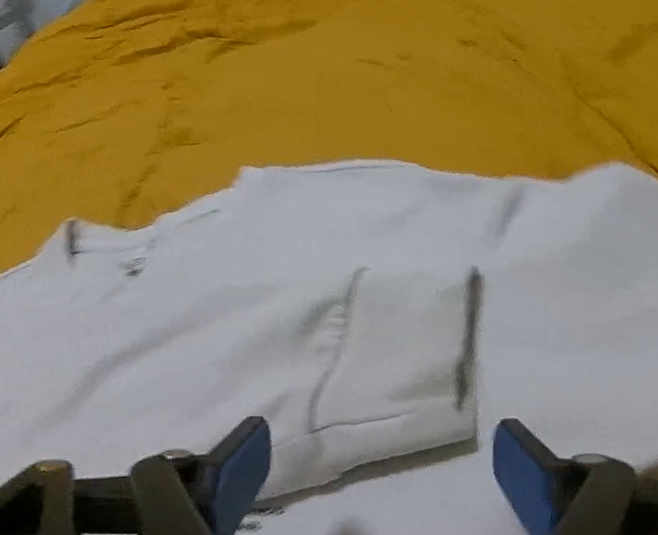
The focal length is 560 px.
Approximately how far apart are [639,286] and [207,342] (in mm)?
192

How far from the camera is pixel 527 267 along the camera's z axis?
0.745 ft

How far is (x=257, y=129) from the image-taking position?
1.510 ft

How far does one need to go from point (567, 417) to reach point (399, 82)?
332 millimetres

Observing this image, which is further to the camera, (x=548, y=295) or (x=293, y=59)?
(x=293, y=59)

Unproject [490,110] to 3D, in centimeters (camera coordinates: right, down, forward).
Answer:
(10.6, -10.6, 36.2)

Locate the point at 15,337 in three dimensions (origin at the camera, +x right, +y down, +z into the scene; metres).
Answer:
(-0.211, 0.044, 0.341)

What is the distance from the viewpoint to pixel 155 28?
1034mm

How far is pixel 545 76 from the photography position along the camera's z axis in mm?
381

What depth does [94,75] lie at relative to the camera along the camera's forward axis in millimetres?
965

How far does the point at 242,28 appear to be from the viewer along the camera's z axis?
30.82 inches

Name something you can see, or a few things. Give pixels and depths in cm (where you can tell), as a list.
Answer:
- folded sleeve (403, 360)
- white garment (616, 315): 19.8 cm
- mustard-yellow bedspread (390, 21): 58.0 cm

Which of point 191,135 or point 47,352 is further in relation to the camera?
point 191,135

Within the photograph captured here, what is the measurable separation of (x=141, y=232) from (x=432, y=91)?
0.771 ft

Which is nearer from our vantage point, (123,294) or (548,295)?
(548,295)

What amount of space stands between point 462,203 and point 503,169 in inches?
2.04

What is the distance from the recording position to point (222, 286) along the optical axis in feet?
0.975

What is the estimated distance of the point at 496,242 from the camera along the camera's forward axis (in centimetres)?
24.8
